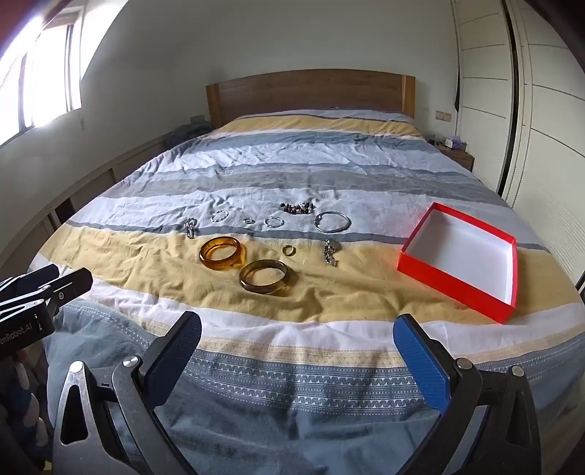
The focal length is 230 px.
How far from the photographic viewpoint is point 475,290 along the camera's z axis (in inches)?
9.19

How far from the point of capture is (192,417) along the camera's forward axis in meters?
0.165

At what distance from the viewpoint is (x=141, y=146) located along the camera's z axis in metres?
1.478

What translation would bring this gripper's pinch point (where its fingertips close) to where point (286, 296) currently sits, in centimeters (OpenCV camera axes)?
(-1.7, 2.7, 17.1)

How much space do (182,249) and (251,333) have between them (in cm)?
23.9

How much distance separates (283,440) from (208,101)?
234.4 centimetres

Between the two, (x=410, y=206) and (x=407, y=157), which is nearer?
(x=410, y=206)

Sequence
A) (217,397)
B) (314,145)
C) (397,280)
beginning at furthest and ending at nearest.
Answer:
(314,145) → (397,280) → (217,397)

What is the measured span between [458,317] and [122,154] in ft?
6.989

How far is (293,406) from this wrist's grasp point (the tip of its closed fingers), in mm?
135

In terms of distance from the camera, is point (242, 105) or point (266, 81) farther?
point (242, 105)

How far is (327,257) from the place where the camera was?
360mm

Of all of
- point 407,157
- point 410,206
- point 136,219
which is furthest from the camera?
point 407,157

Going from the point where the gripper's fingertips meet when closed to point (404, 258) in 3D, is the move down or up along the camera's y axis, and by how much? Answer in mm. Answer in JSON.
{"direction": "up", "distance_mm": 23}

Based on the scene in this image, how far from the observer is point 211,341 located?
239mm

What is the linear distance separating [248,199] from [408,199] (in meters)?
0.396

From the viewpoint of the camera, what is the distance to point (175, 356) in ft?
0.239

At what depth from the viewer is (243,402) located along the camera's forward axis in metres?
0.188

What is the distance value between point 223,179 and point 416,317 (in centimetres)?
66.2

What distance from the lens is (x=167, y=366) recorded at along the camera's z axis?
0.215ft

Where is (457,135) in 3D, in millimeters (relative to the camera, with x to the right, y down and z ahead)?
(1517, -1081, 1537)

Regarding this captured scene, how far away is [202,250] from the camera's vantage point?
370 millimetres

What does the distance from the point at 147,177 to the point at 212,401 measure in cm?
98.3

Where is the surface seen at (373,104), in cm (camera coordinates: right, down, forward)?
(63.5, -121.9, 154.2)

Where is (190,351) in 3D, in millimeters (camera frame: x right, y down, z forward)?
(-48, 46, 85)

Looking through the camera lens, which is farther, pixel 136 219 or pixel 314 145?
pixel 314 145

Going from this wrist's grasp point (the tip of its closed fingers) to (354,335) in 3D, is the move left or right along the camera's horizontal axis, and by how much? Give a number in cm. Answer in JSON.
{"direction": "right", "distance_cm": 6.5}
